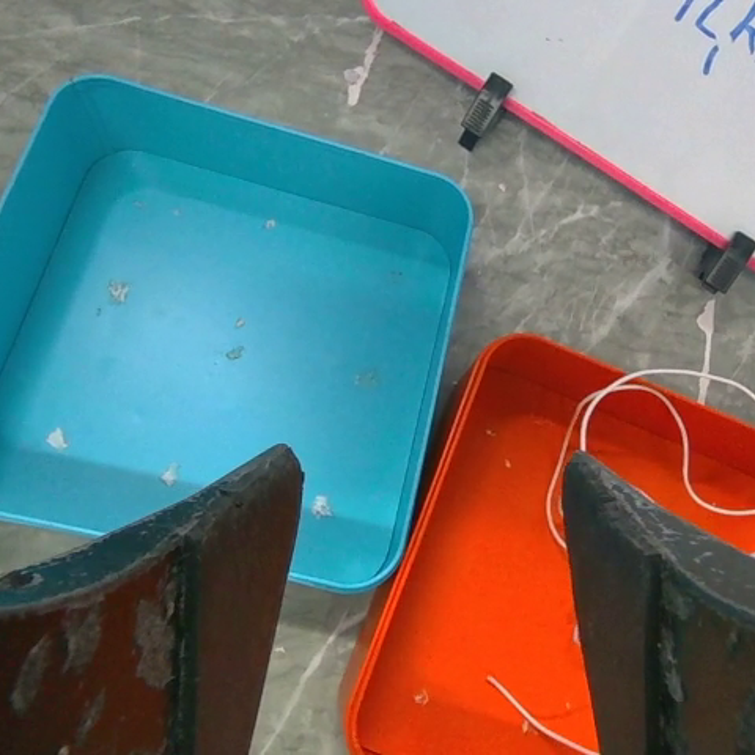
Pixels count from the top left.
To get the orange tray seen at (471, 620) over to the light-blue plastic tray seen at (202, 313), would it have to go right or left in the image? Left.
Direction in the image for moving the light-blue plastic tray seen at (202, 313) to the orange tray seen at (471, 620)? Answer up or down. Down.
